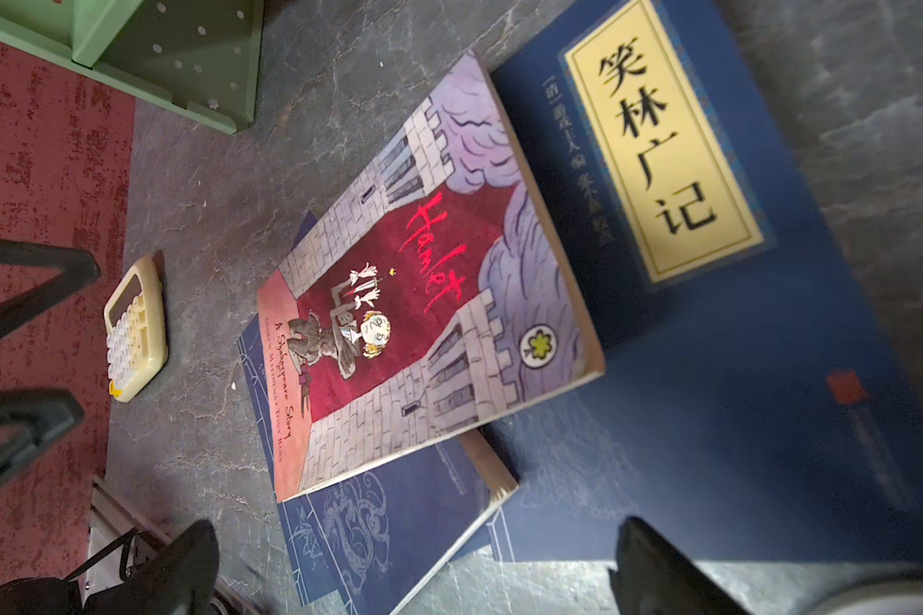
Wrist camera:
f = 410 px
[request] How much length does the yellow title label have, in inches?
[reply] 3.6 inches
[request] Please tell me whether the yellow title label or the top book is farther from the camera.
[reply] The top book
[request] What is the true 3D distance from the yellow title label at (682,199) to the top book at (424,318), in inches?
[reply] 3.8 inches
